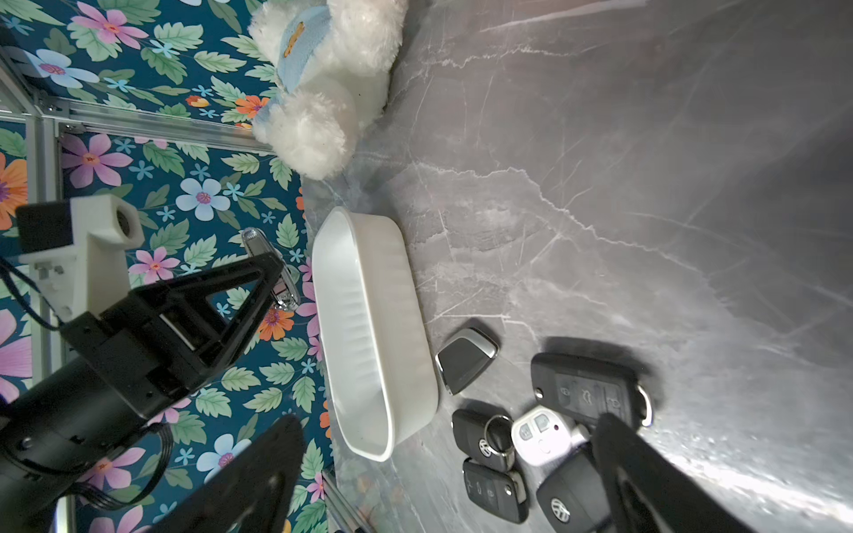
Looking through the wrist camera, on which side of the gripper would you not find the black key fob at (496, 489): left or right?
left

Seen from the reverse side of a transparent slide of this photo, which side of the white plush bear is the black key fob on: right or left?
left

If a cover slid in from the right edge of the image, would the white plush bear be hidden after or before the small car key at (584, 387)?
after

